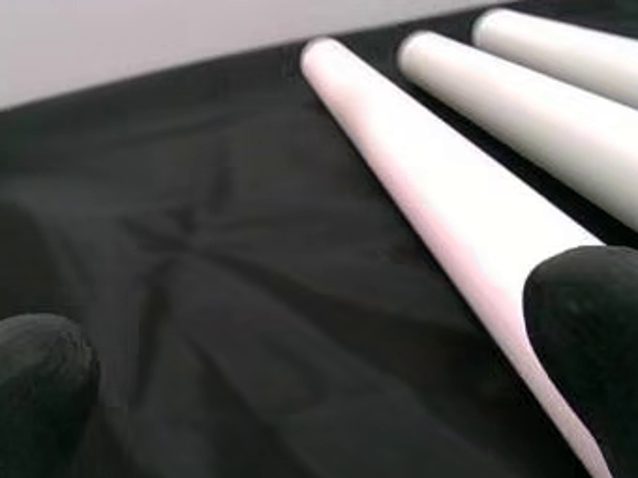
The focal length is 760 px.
What is the distance between pixel (92,291) and pixel (289,381), measured point to point? Measure in inches. Digits only.
3.9
Which sits closer to the camera, pixel (182,250) or pixel (171,385), in this frame?
pixel (171,385)
Is it pixel (254,411) or pixel (295,315) that's closer to the camera?
pixel (254,411)
Measure pixel (182,433) to pixel (254,411), straight line. Measure in inches. Digits only.
0.8
